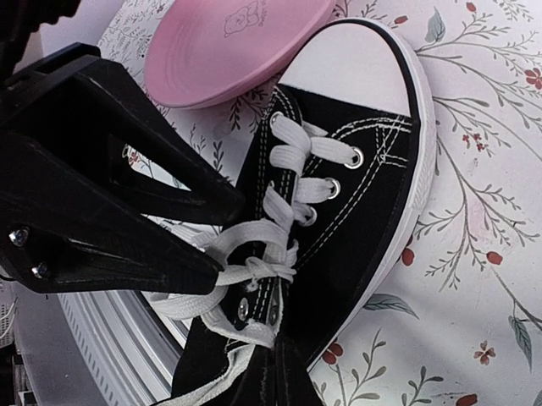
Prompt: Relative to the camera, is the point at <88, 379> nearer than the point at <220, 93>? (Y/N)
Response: N

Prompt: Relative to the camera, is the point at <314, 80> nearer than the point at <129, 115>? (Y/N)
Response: N

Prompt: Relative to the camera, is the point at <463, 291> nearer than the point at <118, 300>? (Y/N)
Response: Y

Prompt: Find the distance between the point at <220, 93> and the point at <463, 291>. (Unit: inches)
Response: 6.7 in

